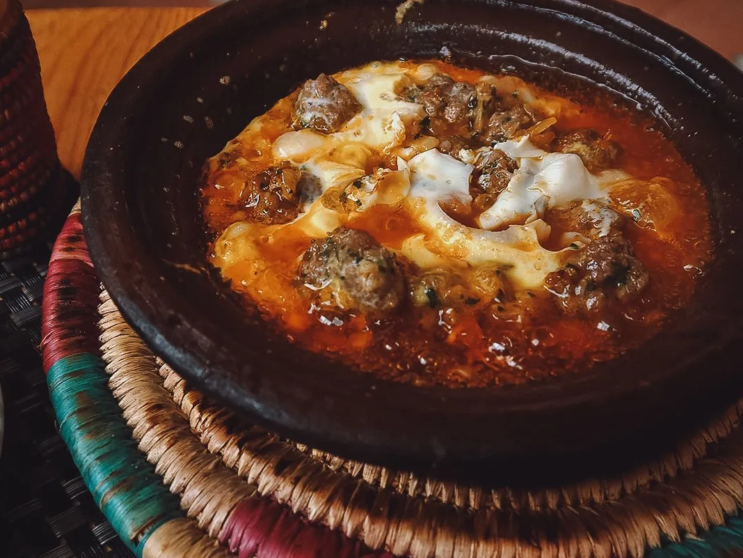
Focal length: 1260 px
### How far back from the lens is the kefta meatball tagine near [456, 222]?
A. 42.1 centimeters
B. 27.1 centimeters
A

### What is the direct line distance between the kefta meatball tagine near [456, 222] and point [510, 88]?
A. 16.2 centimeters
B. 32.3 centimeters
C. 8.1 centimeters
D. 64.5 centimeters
C

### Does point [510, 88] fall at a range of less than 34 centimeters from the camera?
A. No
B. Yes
A

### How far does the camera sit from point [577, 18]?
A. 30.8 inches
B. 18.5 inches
B

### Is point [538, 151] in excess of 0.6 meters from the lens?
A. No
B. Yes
A

